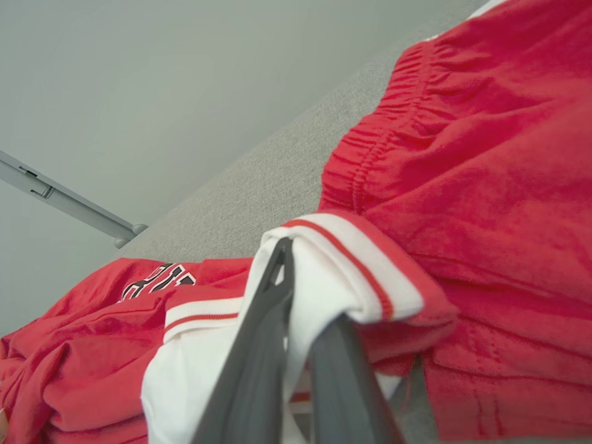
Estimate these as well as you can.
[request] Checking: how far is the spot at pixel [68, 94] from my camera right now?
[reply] Around 49.7 cm.
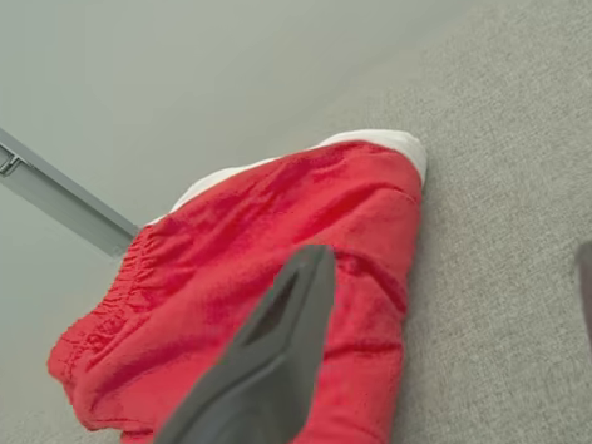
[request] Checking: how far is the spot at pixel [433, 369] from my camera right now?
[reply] Around 21.6 cm.
